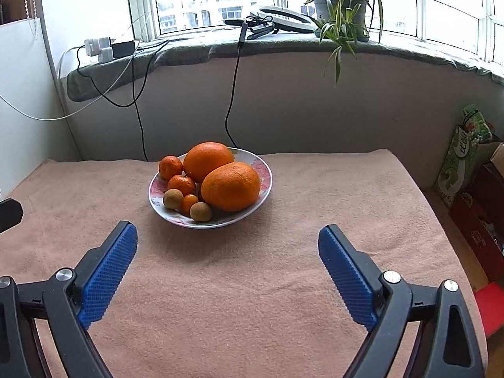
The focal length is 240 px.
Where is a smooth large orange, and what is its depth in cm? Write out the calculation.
Location: (231, 188)
Endpoints: (205, 201), (257, 174)
Size in the image = √((257 − 205)² + (201 − 174)²) = 59 px
Actual size ≈ 7.2 cm
Distance from the camera = focal length × actual size / size in the image = 240 × 7.2 / 59 = 29.3 cm
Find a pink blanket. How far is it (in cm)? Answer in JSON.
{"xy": [220, 324], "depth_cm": 19.2}
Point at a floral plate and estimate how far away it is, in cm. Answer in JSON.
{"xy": [240, 154], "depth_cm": 39.6}
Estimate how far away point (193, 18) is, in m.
1.15
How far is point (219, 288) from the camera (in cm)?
22.8
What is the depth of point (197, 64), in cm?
49.2
